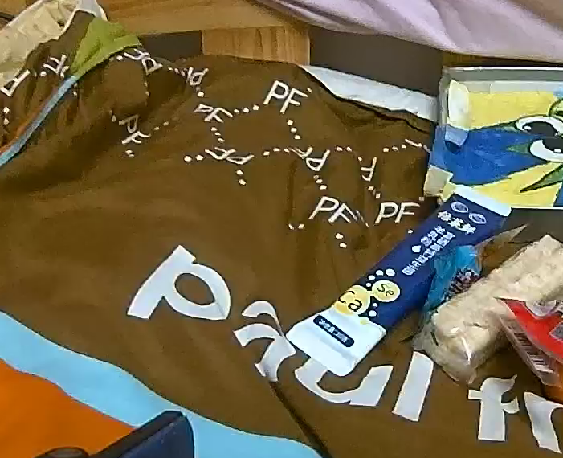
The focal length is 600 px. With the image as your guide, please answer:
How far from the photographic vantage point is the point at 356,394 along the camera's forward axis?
0.29 meters

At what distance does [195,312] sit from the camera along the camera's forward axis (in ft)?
1.04

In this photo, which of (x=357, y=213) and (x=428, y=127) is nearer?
(x=357, y=213)

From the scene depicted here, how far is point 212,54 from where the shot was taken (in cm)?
60.1

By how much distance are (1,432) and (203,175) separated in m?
0.25

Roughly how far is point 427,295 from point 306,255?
3.66 inches

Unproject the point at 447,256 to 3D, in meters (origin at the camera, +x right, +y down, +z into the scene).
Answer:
(0.098, 0.016, 0.344)

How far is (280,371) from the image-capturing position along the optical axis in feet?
0.97

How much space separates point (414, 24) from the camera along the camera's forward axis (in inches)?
22.65

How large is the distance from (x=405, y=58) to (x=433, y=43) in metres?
0.04

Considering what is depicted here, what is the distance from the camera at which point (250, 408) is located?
0.890 ft

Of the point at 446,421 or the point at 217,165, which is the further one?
the point at 217,165

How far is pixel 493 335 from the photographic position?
31.3cm

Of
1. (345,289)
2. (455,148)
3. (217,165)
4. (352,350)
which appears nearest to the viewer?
(352,350)

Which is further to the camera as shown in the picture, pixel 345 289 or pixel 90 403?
pixel 345 289

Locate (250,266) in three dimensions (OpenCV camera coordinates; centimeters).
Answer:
(-2.0, 2.4, 38.1)

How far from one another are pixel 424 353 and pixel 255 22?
1.389 feet

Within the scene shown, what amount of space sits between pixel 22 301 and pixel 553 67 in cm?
54.9

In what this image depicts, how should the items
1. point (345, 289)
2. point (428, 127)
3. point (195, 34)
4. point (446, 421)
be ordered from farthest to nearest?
point (195, 34), point (428, 127), point (345, 289), point (446, 421)

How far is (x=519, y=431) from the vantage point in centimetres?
26.6

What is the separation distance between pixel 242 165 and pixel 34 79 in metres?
0.19

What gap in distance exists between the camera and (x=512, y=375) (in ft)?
1.04

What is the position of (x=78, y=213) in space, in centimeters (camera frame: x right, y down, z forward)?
(-13.5, -1.2, 37.8)
